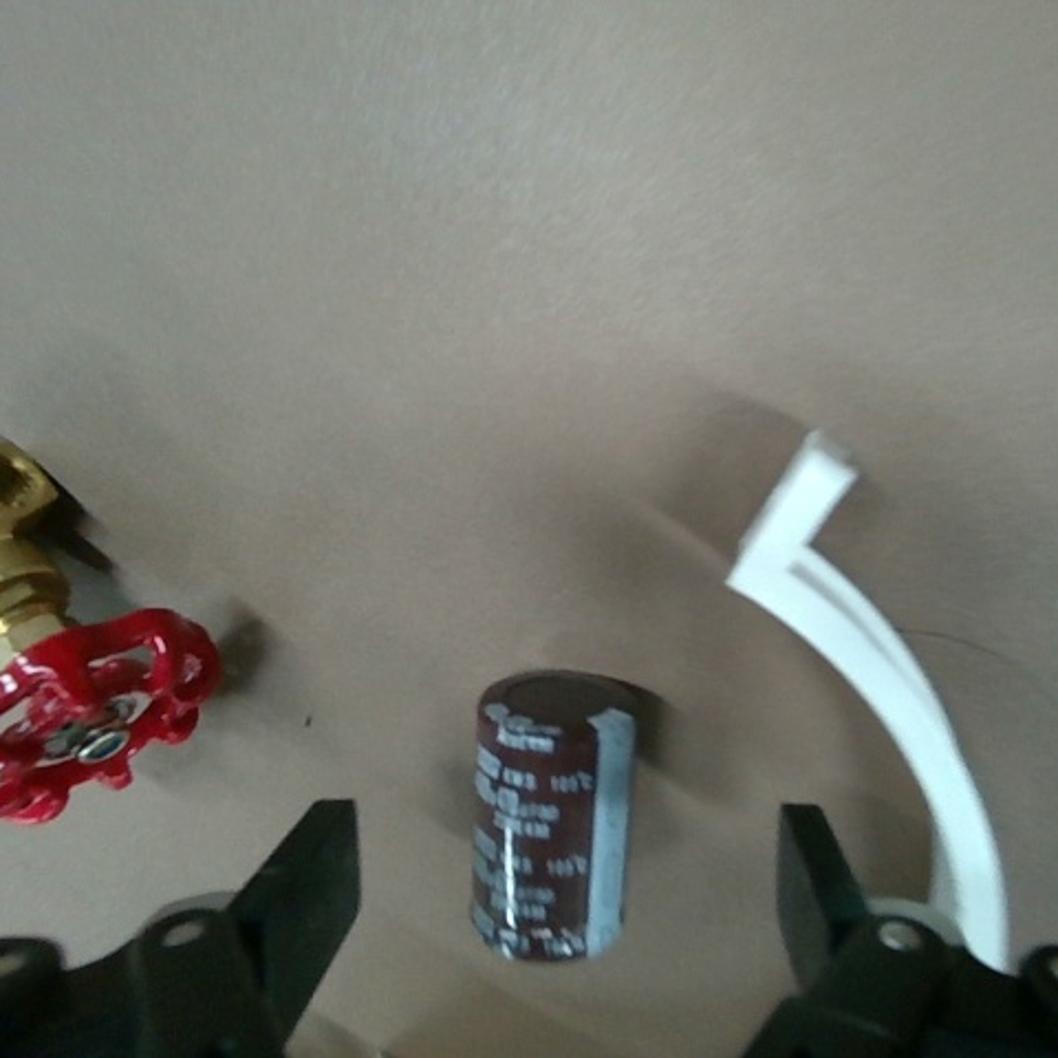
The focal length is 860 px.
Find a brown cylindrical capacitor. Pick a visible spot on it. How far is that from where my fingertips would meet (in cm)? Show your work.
Where the fingertips would meet: at (566, 861), depth ≈ 16.4 cm
Brown cylindrical capacitor: at (547, 818), depth ≈ 14.9 cm
Forward = object depth - fingertip depth = 14.9 - 16.4 = -1.5 cm
Right of the fingertips ≈ -0.2 cm
Down from the fingertips ≈ -1.3 cm
Distance = √(forward² + right² + down²) = √((-1.5)² + (-0.2)² + (-1.3)²) = 2.0 cm
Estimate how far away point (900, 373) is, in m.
0.147
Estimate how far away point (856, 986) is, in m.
0.097
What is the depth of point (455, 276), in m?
0.156
